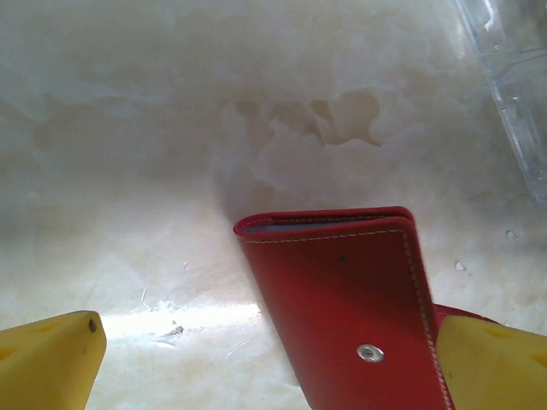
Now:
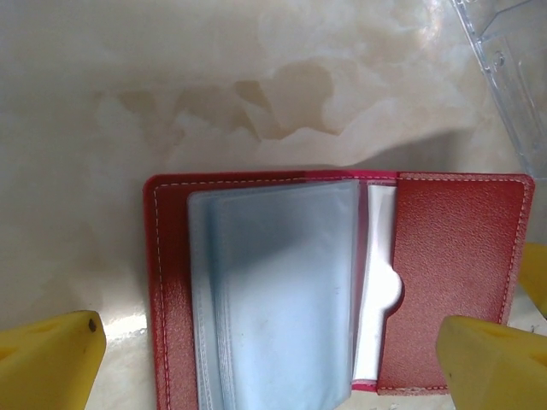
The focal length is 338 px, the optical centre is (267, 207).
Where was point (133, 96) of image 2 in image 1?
[245, 104]
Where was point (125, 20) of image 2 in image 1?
[247, 53]
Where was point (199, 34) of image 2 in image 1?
[292, 66]
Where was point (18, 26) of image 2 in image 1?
[185, 53]
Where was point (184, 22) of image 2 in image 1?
[283, 57]
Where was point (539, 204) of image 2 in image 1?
[543, 225]
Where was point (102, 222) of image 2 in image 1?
[213, 189]
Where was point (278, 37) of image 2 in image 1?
[344, 71]
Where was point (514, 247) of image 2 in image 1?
moved
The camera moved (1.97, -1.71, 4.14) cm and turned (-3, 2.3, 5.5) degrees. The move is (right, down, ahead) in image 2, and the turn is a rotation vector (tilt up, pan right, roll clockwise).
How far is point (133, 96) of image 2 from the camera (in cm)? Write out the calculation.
Match in image 1: (245, 104)
Lens distortion: small
Without the rotation = (245, 104) rotated by (3, -2.3, -5.5) degrees = (220, 87)
Parallax in x = 220 - 133 = 87 px
Pixels from centre = 220 - 267 = -47 px
Depth = (focal length × move right - pixels from centre × move ahead) / parallax = (338 × 1.97 - (-47) × 4.14) / 87 = (665.86 - (-194.58)) / 87 = 860.44 / 87 = 9.9 cm
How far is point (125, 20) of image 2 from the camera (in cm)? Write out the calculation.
Match in image 1: (247, 53)
Lens distortion: small
Without the rotation = (247, 53) rotated by (3, -2.3, -5.5) degrees = (217, 34)
Parallax in x = 217 - 125 = 92 px
Pixels from centre = 217 - 267 = -50 px
Depth = (focal length × move right - pixels from centre × move ahead) / parallax = (338 × 1.97 - (-50) × 4.14) / 92 = (665.86 - (-207)) / 92 = 872.86 / 92 = 9.5 cm
